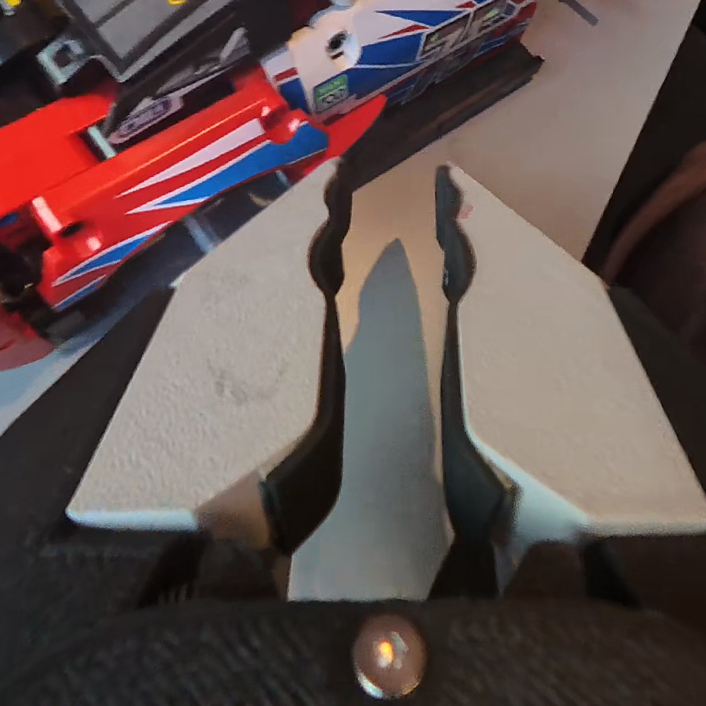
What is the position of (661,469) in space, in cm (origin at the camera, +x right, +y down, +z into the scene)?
(3.5, 1.2, 7.0)

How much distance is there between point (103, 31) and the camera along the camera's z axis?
11.2cm

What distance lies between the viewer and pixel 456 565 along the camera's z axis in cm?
18.0

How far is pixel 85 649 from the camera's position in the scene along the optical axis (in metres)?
0.058

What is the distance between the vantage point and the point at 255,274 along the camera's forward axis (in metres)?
0.097

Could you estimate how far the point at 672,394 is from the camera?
0.253 feet

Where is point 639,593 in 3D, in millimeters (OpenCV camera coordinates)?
(27, 21, 62)

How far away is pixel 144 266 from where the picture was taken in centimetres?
16.7

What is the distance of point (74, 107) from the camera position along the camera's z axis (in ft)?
0.396

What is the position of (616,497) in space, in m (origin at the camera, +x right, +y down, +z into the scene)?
(0.028, 0.014, 0.069)

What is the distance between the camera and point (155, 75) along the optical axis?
0.115 meters

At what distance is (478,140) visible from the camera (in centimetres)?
18.9

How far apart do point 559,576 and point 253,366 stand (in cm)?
4.4
